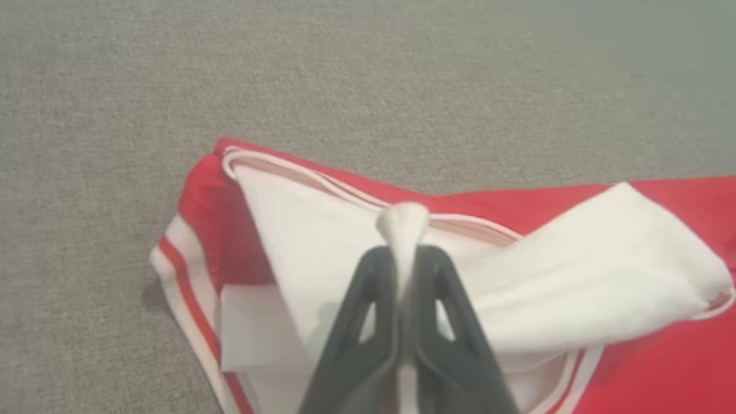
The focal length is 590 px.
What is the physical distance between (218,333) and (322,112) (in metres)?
0.115

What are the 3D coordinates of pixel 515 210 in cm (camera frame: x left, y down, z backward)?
(-6.4, 0.2, -25.4)

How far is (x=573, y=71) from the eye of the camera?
37.1 cm

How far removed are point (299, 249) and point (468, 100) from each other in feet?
0.609

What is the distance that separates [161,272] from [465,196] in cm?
12.7

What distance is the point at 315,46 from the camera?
0.969 feet

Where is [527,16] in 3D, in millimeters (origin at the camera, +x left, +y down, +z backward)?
(-111, -132, -406)

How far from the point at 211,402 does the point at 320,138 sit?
0.389 feet

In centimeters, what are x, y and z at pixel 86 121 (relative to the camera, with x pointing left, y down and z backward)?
(10.0, -3.0, -22.0)

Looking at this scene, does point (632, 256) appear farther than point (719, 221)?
No

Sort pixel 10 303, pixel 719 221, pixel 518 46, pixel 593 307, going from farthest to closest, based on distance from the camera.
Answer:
pixel 518 46, pixel 719 221, pixel 10 303, pixel 593 307

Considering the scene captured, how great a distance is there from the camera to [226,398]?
176 mm

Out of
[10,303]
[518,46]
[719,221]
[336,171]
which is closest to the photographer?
[10,303]

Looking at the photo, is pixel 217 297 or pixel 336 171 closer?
pixel 217 297

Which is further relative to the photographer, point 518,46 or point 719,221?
point 518,46

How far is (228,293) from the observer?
184mm

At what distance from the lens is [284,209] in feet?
0.517

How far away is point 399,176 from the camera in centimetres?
25.4

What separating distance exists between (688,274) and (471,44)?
23.1cm

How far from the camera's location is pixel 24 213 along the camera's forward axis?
7.53 inches

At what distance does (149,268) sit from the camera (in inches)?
7.60

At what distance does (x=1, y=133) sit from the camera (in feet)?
0.677

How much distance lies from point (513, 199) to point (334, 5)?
152 millimetres
